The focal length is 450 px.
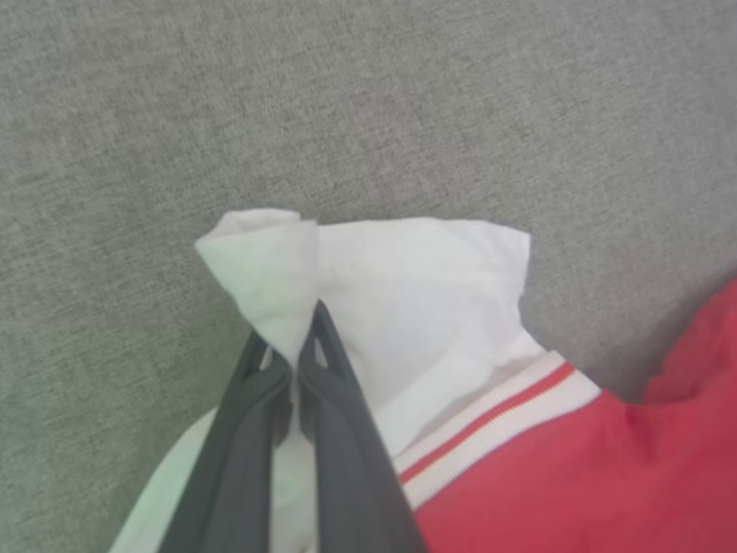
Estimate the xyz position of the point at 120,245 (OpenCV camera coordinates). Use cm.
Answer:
(-6.6, -0.8, 11.1)

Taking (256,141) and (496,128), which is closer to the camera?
(256,141)

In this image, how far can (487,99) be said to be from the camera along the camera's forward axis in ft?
0.499

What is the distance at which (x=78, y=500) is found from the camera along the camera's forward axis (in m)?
0.106

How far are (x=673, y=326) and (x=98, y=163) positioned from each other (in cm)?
20.9

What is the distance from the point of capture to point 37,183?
0.340ft

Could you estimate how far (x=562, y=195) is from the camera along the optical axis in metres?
0.163

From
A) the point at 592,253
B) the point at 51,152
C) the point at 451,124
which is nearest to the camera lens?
the point at 51,152

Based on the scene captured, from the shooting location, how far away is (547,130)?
0.161 meters

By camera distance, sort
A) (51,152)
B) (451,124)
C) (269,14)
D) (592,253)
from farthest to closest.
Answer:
(592,253)
(451,124)
(269,14)
(51,152)

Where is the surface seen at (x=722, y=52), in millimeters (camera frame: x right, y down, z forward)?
(147, -93, 196)

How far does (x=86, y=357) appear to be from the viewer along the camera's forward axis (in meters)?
0.107

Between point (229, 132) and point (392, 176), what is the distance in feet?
0.165

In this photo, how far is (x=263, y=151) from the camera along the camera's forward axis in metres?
0.125

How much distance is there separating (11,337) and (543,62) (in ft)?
0.609

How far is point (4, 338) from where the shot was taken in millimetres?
100

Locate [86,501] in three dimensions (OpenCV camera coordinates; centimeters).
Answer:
(-7.4, 6.0, 10.7)

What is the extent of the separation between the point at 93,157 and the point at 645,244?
19.0cm

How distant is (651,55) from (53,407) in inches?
9.30

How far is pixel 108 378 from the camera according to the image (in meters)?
0.109

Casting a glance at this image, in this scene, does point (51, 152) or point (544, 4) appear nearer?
point (51, 152)

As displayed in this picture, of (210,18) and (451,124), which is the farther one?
(451,124)
